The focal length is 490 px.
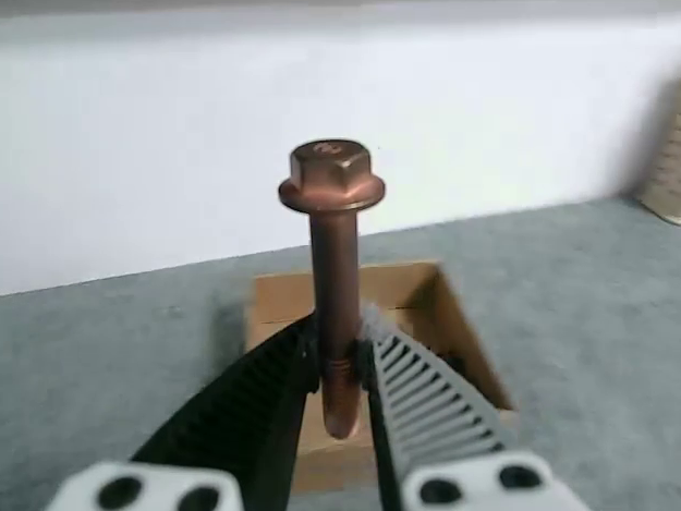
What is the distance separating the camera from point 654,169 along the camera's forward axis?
571 mm

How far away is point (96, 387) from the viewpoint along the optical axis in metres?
0.356

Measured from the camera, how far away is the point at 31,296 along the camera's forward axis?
1.384ft

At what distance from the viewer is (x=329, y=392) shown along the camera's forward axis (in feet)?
0.410

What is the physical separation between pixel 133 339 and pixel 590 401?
0.349 m

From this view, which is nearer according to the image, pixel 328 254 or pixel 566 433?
pixel 328 254

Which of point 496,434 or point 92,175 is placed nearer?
point 496,434

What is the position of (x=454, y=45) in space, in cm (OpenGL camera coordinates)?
(10.0, 18.3, -42.9)

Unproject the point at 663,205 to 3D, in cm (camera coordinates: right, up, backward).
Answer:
(36.9, 5.7, -56.2)

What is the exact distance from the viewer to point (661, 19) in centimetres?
48.0

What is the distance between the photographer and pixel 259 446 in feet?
0.292

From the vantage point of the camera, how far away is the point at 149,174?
0.396 metres

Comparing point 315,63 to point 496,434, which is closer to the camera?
point 496,434

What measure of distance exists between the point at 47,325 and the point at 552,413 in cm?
39.3

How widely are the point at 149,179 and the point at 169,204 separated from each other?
0.093 feet

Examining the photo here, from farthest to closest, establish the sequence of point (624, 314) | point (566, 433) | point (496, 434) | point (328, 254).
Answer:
1. point (624, 314)
2. point (566, 433)
3. point (328, 254)
4. point (496, 434)

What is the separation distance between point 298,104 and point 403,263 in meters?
0.159

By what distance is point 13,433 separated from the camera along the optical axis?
0.325m

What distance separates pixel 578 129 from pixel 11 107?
518 millimetres

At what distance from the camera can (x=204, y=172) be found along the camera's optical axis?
0.412m

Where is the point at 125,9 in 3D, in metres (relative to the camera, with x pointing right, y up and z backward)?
(-0.144, 0.165, -0.330)

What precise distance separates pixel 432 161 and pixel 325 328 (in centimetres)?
40.4

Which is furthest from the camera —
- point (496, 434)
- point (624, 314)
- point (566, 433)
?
point (624, 314)
